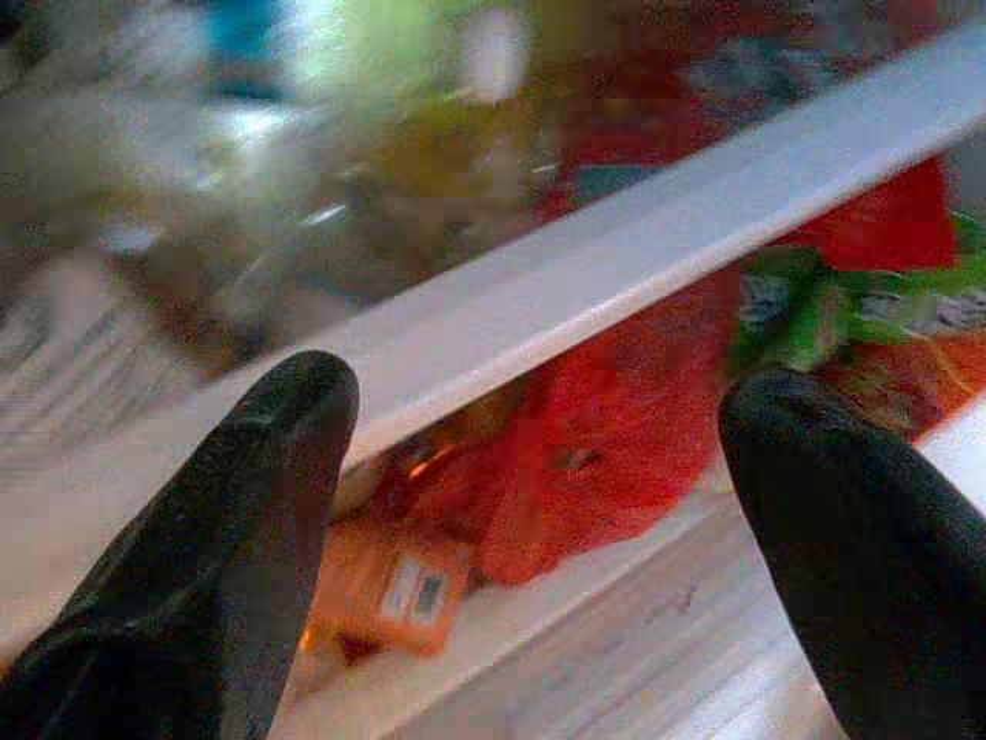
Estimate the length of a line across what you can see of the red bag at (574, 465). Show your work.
True size ≈ 15.2 cm
Opposite edges: (478, 550), (731, 327)
Apparent size = √((731 - 478)² + (550 - 327)²) = 337 px
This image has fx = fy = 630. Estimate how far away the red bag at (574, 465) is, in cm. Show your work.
Depth = focal length · true size / apparent size = 630 · 15.2 / 337 = 28.4 cm
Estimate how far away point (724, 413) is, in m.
0.103
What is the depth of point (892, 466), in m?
0.068
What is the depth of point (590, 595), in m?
0.317
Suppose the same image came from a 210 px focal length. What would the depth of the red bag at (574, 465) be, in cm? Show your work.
Depth = focal length · true size / apparent size = 210 · 15.2 / 337 = 9.5 cm
